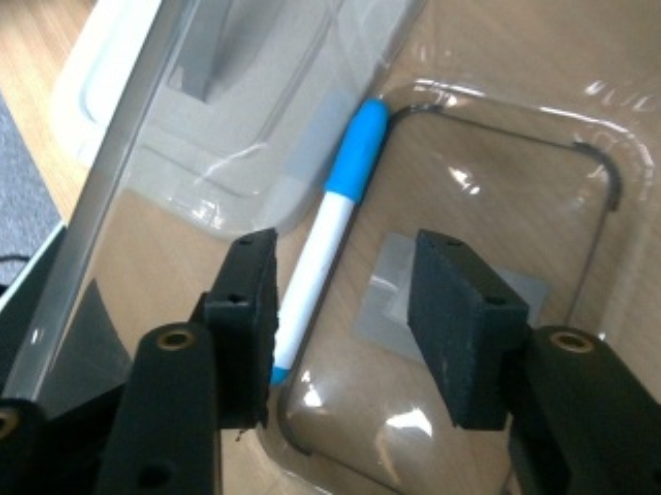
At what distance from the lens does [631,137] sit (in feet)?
0.649

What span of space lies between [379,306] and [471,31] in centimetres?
13.8

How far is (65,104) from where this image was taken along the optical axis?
0.826ft

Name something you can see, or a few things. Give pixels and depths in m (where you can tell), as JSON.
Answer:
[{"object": "blue-capped marker", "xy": [333, 248], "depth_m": 0.205}, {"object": "clear container", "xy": [610, 174]}]

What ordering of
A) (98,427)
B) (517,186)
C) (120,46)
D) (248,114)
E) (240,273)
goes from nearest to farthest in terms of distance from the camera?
(98,427), (240,273), (517,186), (248,114), (120,46)

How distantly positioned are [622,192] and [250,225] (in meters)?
0.164

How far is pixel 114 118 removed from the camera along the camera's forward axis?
10.0 cm

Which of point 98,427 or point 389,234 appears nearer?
point 98,427

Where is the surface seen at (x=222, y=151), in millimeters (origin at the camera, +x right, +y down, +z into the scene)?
(-56, -50, 228)

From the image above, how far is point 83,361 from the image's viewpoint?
0.778ft

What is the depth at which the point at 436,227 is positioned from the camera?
0.208 metres

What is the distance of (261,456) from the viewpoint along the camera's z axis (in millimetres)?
210

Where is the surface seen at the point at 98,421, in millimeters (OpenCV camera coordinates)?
(-33, 25, 62)

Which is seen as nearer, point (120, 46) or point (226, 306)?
point (226, 306)

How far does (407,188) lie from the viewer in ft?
0.697

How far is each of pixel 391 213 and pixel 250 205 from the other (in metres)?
0.068

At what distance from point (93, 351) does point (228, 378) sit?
0.200 meters

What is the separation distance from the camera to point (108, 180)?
3.92 inches
